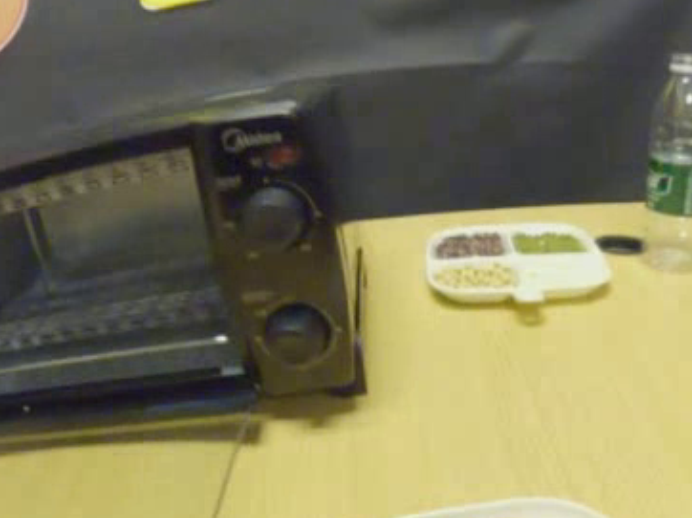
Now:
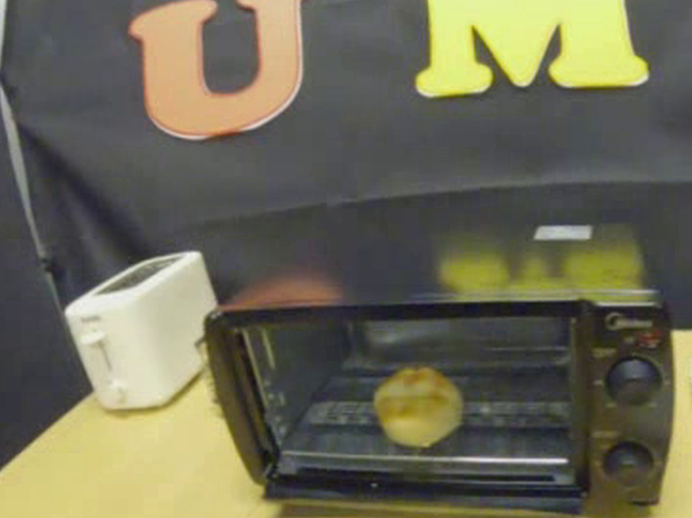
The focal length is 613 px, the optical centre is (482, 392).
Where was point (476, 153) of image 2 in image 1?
[207, 62]
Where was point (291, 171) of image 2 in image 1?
[13, 105]
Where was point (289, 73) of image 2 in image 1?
[14, 8]
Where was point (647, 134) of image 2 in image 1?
[393, 24]
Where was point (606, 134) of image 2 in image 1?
[350, 29]
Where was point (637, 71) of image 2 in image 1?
out of view
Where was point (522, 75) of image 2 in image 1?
out of view
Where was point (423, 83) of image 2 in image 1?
out of view
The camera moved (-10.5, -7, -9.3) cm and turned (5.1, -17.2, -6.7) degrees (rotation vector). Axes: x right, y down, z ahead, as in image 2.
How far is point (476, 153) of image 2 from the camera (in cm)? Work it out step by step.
In image 1: (207, 62)
Lens distortion: too large to triangulate
Estimated depth ≈ 86.4 cm
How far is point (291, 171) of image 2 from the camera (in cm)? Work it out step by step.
In image 1: (13, 105)
Lens distortion: too large to triangulate
Estimated depth ≈ 88.1 cm
